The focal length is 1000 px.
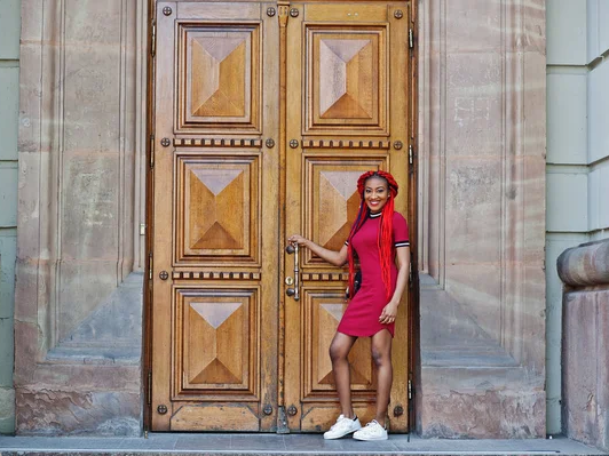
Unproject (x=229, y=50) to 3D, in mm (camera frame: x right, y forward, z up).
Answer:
(-586, 7786, 1387)

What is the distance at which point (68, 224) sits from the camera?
7.46 m

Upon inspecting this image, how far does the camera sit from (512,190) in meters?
7.52

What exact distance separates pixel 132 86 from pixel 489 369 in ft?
11.2

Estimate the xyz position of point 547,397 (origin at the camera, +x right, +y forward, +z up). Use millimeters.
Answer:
(1834, 7522, -1278)

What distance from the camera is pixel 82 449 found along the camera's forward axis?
22.0ft

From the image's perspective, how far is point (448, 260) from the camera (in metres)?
7.48

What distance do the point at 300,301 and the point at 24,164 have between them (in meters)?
2.32

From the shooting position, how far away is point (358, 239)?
7389 mm

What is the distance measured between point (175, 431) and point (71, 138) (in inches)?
92.8

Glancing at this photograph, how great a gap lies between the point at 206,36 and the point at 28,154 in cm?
165

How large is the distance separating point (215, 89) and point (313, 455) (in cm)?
292

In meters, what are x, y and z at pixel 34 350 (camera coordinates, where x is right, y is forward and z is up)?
(-1.98, 7.30, -0.90)

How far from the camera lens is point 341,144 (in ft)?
25.4

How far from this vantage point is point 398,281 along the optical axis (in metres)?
7.27

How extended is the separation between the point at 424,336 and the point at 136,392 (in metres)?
2.16

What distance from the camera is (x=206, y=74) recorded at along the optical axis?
777cm

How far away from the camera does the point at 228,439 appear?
7.27 m
